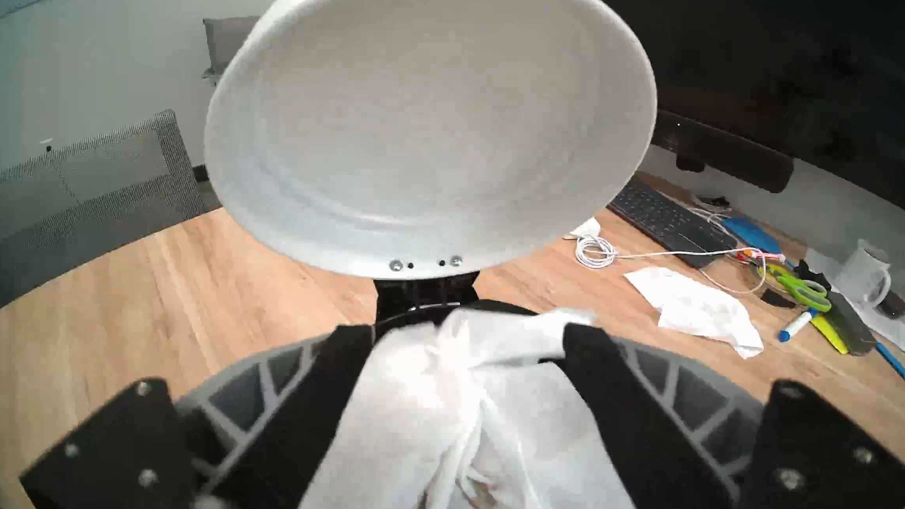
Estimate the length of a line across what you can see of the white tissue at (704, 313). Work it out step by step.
Real span: about 19.1 cm
Edges: (634, 286), (759, 335)
Apparent span = sqrt((759 - 634)^2 + (335 - 286)^2) = 134 px
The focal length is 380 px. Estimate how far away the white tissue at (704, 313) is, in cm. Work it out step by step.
Depth = focal length * real span / apparent span = 380 * 19.1 / 134 = 54.2 cm
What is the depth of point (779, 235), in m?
0.79
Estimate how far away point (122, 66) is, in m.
1.58
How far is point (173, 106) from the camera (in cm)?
186.2
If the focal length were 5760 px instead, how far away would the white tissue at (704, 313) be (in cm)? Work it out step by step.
Depth = focal length * real span / apparent span = 5760 * 19.1 / 134 = 821.0 cm
